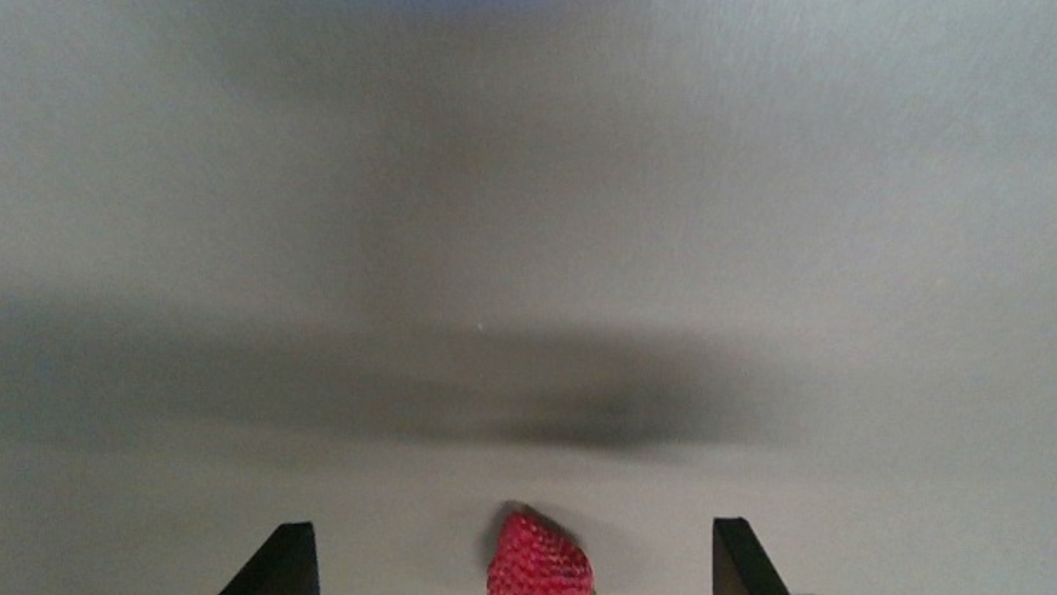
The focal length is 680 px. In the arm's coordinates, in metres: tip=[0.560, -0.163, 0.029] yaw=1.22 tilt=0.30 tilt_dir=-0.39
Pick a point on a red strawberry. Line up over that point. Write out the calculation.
Red strawberry: pixel (539, 573)
Spot straight below the gripper: (523, 448)
Gap right in the image ≈ 0.005 m
Gap up in the image ≈ -0.029 m
Image right, in the arm's axes = (cos(yaw), sin(yaw)) = (cos(1.22), sin(1.22)) = (0.344, 0.939)
Image up, in the arm's axes = (-sin(yaw), cos(yaw)) = (-0.939, 0.344)
Move = gap right * image right + gap up * image up = 0.005 * (0.344, 0.939) + (-0.029) * (-0.939, 0.344) = (0.029, -0.005) m
Target = tip + move = (0.560, -0.163) + (0.029, -0.005) = (0.589, -0.168) m
Length of the move = sqrt(0.029^2 + (-0.005)^2) = 0.029 m
Lined up to begin with (within 0.02 m)? 0.029 >= 0.02, so no
